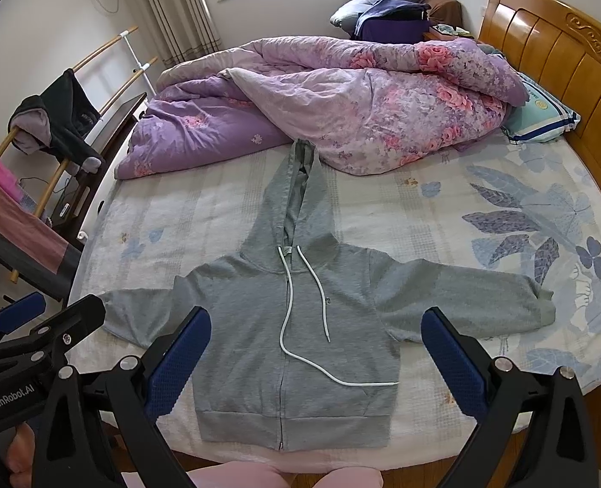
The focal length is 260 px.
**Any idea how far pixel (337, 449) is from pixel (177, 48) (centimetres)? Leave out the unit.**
342.9

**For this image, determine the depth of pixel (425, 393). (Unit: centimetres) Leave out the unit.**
42.2

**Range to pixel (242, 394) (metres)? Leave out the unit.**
0.490

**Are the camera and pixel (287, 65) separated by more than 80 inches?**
No

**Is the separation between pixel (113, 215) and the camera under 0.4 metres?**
No

